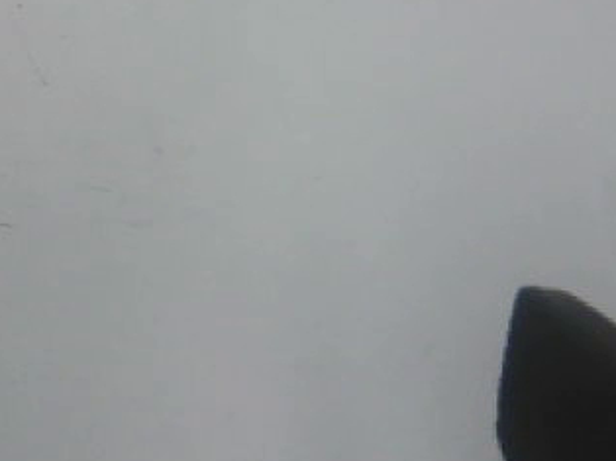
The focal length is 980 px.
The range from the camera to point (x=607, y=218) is 433 millimeters.
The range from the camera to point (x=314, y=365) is 383 millimeters.
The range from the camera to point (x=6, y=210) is 410 millimeters.
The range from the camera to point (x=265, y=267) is 405 millimeters.
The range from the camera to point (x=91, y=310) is 388 millimeters.
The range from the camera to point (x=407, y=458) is 366 millimeters.
